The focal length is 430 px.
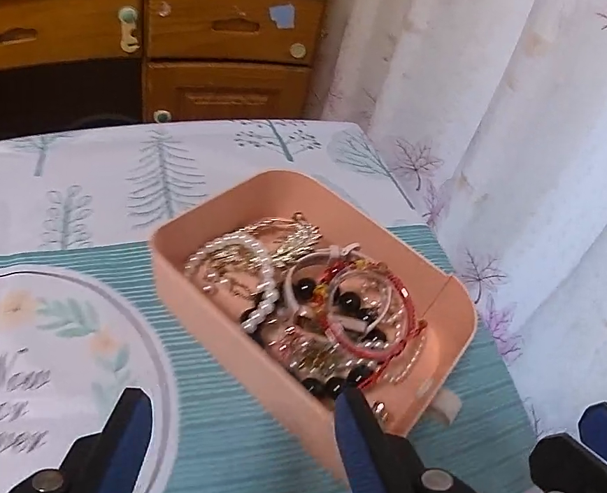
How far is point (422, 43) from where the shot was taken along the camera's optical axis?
579mm

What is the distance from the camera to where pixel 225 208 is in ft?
0.97

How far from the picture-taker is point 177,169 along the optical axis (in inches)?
14.44

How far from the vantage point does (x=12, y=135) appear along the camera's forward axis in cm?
87.0

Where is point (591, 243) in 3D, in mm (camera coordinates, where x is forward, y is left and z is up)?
(349, -281, 10)

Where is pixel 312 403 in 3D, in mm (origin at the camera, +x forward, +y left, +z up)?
(198, -6, -75)

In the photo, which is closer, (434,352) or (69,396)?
(69,396)

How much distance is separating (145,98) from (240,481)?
3.007 feet

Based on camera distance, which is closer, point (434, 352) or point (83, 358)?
point (83, 358)

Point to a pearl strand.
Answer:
(250, 261)

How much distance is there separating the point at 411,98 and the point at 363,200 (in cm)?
30.9

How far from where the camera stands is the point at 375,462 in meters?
0.08

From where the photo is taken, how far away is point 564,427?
36.5 cm

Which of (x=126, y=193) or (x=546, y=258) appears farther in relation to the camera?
(x=546, y=258)

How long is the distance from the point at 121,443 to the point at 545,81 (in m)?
0.48

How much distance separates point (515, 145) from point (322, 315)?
34.2 centimetres

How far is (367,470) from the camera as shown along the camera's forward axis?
86mm

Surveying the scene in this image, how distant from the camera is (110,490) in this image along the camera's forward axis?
0.234 ft

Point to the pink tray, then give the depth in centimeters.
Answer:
(456, 311), 27.2 centimeters
